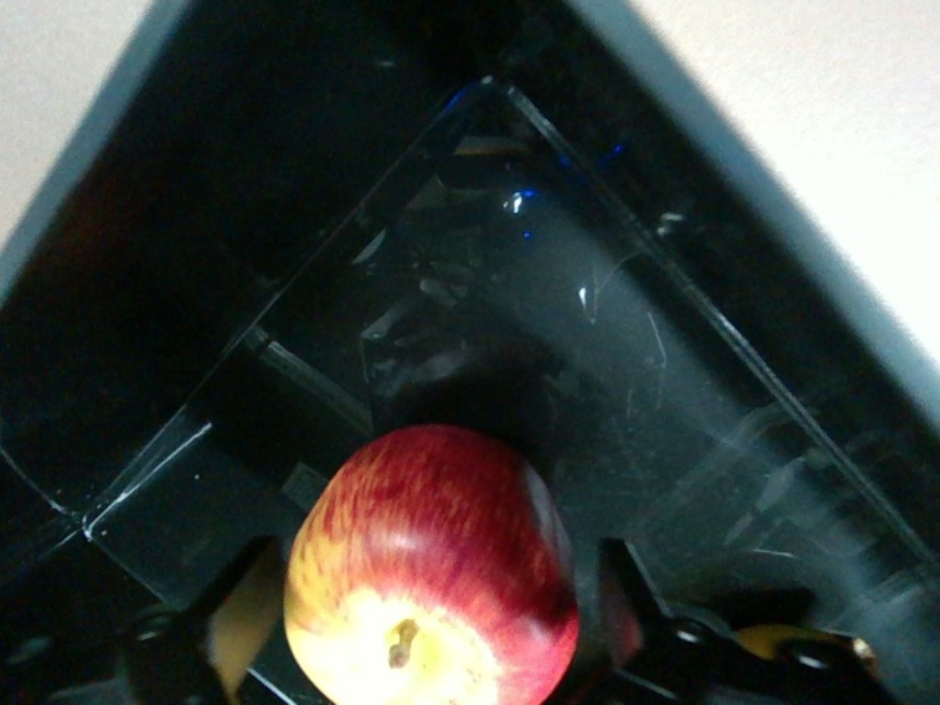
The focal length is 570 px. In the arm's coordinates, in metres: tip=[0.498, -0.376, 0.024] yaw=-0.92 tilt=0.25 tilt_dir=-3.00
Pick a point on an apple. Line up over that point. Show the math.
Apple: pixel (429, 580)
Where the gripper would land: (453, 519)
Error right in the image ≈ 0.006 m (measured in the arm's xy plane; from this camera angle, the point appears left of the landing spot)
Error up in the image ≈ 0.029 m (measured in the arm's xy plane; from this camera angle, the point appears below the landing spot)
Image right, in the arm's axes = (cos(yaw), sin(yaw)) = (cos(-0.92), sin(-0.92)) = (0.606, -0.796)
Image up, in the arm's axes = (-sin(yaw), cos(yaw)) = (0.796, 0.606)
Move = error right × image right + error up × image up = 0.006 × (0.606, -0.796) + 0.029 × (0.796, 0.606) = (0.027, 0.013) m
New position = tip + move = (0.498, -0.376) + (0.027, 0.013) = (0.525, -0.363) m
Distance to move = √(0.027² + 0.013²) = 0.030 m
Lined up to begin with (within 0.02 m)? 0.030 ≥ 0.02, so no
